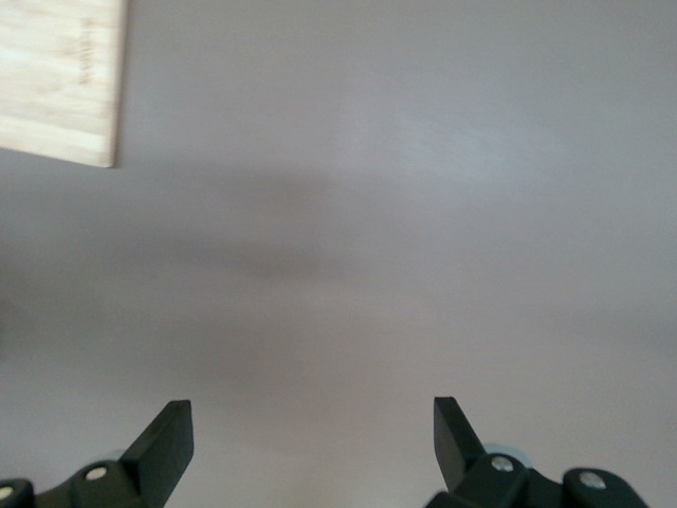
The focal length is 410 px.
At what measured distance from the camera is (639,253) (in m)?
0.47

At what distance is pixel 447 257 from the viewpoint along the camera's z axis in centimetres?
48.1

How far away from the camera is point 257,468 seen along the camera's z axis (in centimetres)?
56.2

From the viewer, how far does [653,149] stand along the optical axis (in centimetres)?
44.2

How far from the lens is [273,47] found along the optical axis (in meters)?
0.44

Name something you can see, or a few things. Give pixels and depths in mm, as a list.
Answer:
- board [57,75]: 446 mm

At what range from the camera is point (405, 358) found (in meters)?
0.51

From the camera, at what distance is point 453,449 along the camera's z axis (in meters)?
0.12

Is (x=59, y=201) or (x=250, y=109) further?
(x=59, y=201)

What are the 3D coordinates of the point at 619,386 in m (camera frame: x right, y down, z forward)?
(0.348, 0.164, 0.506)

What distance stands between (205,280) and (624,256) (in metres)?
0.50

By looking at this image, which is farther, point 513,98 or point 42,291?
point 42,291

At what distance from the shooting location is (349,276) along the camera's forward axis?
49.3 cm

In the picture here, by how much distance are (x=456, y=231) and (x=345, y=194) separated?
135mm

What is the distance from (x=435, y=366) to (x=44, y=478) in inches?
22.63

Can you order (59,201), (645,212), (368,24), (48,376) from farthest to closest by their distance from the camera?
(48,376) → (59,201) → (645,212) → (368,24)

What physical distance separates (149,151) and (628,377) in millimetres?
640

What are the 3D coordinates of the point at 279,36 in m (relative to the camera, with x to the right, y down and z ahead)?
(-0.066, -0.235, 0.436)
